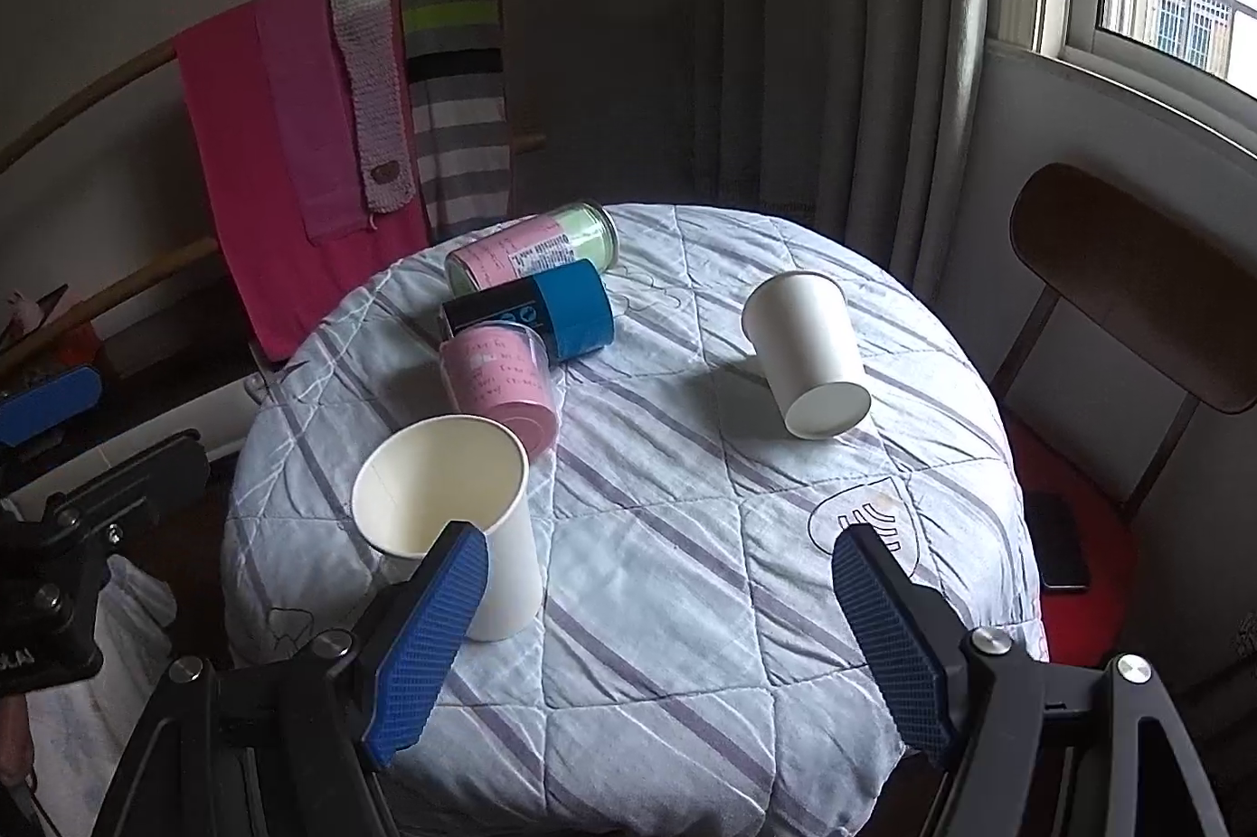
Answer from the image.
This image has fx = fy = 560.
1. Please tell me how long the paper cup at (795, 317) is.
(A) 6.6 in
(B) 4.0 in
B
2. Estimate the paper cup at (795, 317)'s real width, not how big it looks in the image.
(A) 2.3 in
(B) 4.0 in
A
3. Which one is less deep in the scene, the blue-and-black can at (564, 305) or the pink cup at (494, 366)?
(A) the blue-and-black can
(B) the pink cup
B
